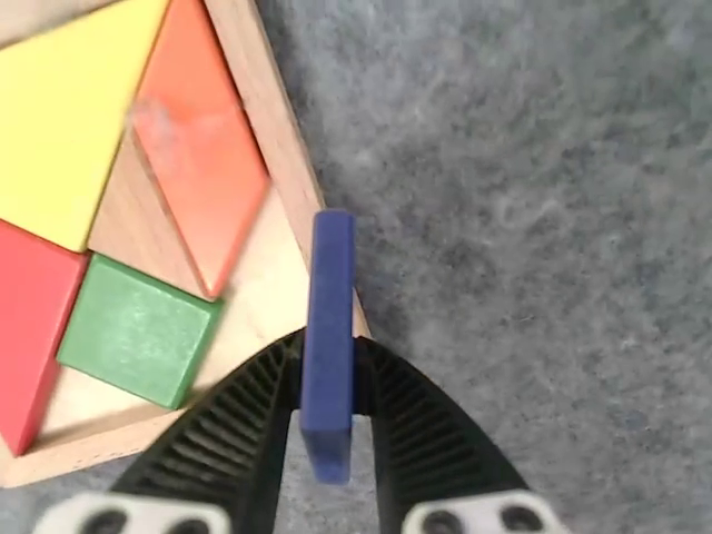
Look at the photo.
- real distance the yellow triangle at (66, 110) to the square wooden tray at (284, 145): 2 in.
